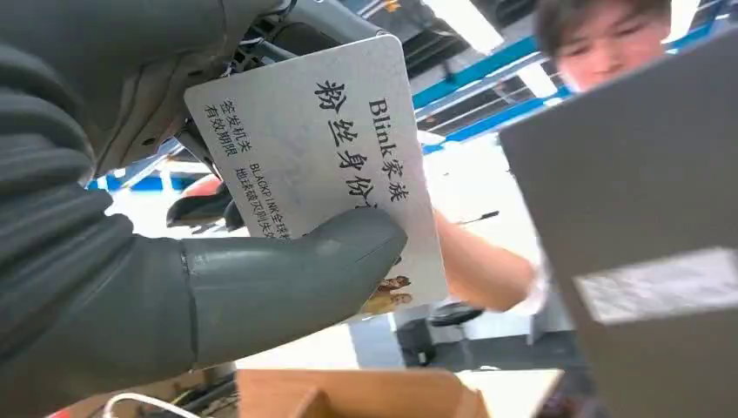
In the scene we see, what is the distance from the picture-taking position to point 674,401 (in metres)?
0.192

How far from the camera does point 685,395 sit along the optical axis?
189 mm
